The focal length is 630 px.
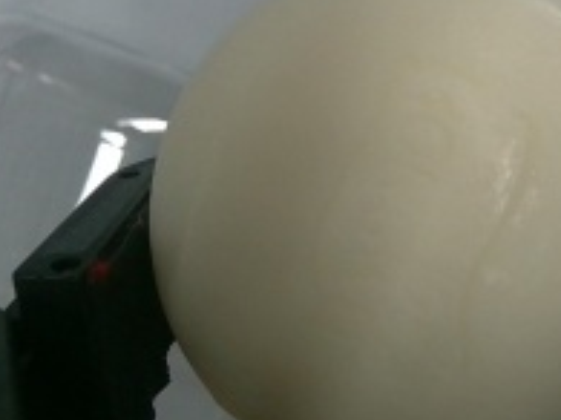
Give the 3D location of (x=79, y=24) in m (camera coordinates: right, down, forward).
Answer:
(-0.046, -0.043, 0.147)

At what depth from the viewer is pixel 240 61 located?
0.07m

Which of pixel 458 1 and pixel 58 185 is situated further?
pixel 58 185

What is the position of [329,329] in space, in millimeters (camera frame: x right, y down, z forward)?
(5, 13, 67)

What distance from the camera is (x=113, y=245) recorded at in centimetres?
7.6

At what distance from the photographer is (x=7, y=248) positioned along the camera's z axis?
156 millimetres

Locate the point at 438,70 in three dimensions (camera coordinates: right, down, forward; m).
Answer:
(0.016, -0.014, 0.062)

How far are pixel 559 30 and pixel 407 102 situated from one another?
0.061 feet

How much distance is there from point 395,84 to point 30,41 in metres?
0.12

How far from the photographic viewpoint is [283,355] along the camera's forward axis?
0.07 metres

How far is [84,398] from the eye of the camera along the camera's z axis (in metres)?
0.07

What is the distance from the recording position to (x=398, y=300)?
6.4 centimetres

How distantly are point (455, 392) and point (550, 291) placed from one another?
15mm

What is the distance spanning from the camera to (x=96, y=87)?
0.15 meters

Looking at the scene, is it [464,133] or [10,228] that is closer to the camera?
[464,133]

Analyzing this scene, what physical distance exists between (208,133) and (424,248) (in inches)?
1.06

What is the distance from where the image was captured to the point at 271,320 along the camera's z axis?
69mm

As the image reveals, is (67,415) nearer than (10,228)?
Yes

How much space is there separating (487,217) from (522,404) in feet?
0.07

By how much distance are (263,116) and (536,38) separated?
3.0 centimetres

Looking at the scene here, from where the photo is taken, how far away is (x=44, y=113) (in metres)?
0.15
